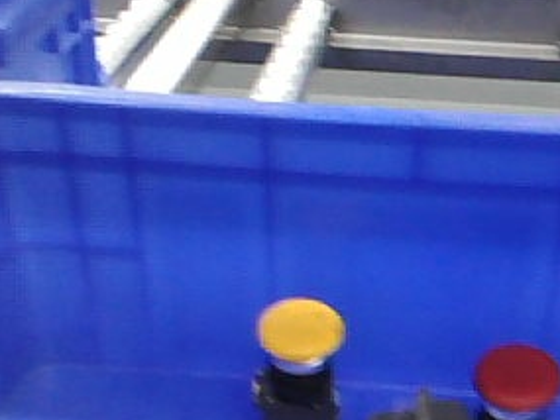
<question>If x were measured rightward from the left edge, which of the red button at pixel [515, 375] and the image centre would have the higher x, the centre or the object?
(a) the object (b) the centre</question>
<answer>a</answer>
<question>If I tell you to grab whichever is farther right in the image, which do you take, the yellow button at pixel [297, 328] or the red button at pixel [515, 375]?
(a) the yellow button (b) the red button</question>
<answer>b</answer>
